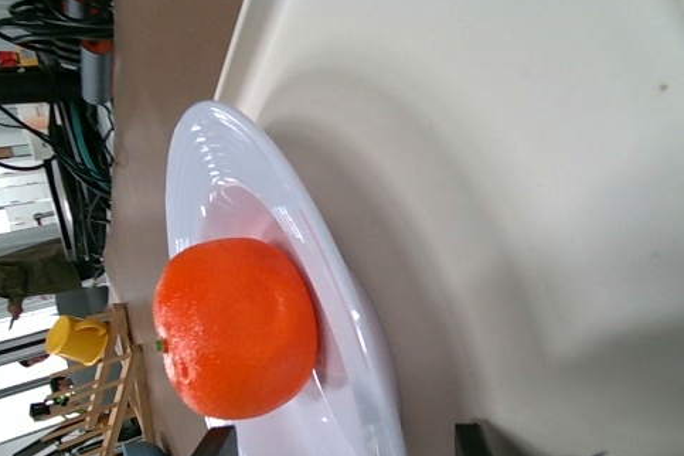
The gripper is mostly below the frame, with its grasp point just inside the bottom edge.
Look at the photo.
Operator: Ignoring left-right and up-down, how far ahead of the fingers along the tool axis is the plate at (203, 173)? Answer in cm. Answer in JSON.
Robot: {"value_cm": 7.2}
Operator: Find how much the plate at (203, 173) is above or below the end effector axis, per the wrist camera. Answer in cm. Answer in JSON. Use signs: + is down.
Robot: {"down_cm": -8.2}
Operator: How much space is there between your fingertips and the tray at (536, 116)? Answer in cm. Answer in JSON.
Robot: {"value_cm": 10.8}
Operator: how far left-right is the plate at (203, 173) relative to the hand
Answer in cm. Answer in JSON. Use signs: + is right.
Robot: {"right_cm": -6.2}
